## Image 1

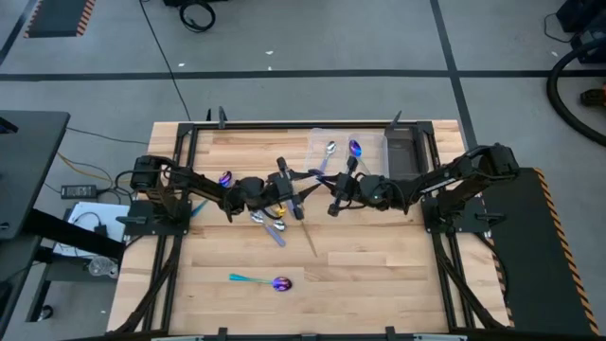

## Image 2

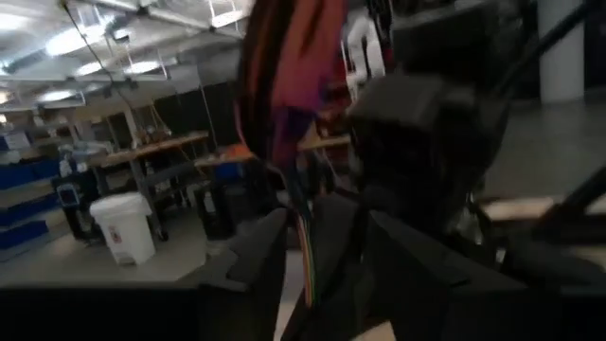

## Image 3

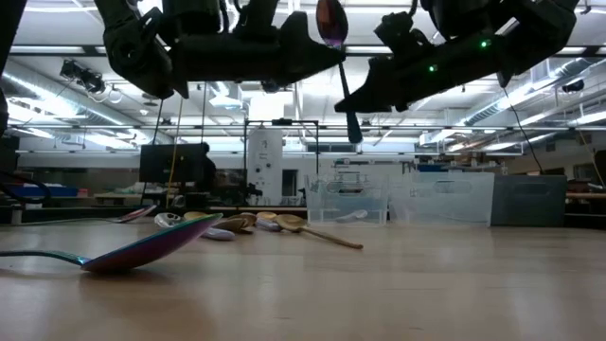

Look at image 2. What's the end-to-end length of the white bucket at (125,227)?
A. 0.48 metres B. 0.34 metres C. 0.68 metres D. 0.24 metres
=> C
